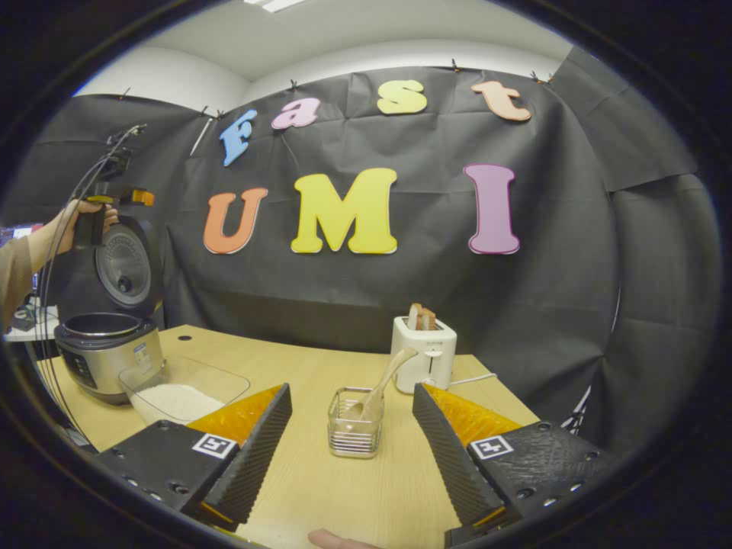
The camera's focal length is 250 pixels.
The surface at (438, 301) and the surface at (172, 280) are 114.4 centimetres apart.
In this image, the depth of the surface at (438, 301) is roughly 71.2 centimetres.
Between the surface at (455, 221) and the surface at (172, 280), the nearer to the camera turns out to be the surface at (455, 221).
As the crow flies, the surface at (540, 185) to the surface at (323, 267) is 76.8 centimetres.
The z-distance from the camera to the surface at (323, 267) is 79.3 centimetres.
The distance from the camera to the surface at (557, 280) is 60.3 centimetres.
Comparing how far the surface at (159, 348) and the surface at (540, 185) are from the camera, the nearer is the surface at (159, 348).
